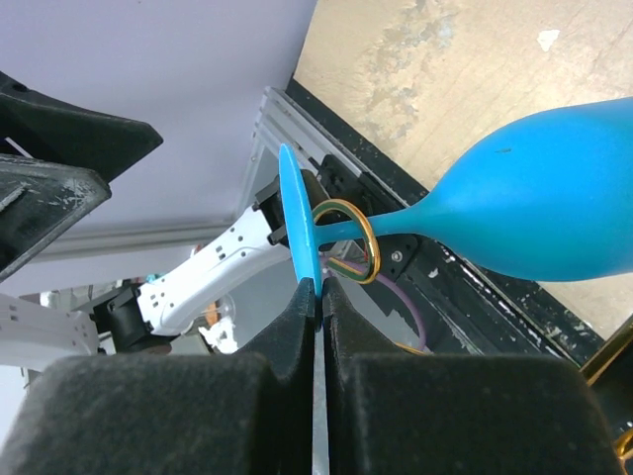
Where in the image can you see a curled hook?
(346,240)

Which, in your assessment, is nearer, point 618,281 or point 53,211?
point 53,211

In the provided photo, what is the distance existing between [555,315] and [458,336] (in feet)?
0.343

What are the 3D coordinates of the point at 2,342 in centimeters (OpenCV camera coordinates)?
(-28.9, 9.0, 34.6)

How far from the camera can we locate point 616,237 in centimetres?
14.2

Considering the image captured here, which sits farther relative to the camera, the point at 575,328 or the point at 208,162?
the point at 208,162

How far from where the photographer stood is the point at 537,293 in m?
0.373

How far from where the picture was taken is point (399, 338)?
503mm

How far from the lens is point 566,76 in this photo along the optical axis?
0.331m

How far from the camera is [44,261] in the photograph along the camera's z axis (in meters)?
0.610

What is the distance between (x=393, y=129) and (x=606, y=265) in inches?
14.34

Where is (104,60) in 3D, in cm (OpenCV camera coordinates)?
(-28.4, -23.6, 49.8)

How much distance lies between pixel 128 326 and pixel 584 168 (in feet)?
1.550

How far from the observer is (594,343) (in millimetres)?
340

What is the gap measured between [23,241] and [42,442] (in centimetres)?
19.3

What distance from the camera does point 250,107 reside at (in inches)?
26.24

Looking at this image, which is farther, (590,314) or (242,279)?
(242,279)

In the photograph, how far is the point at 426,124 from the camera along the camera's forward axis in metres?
0.443
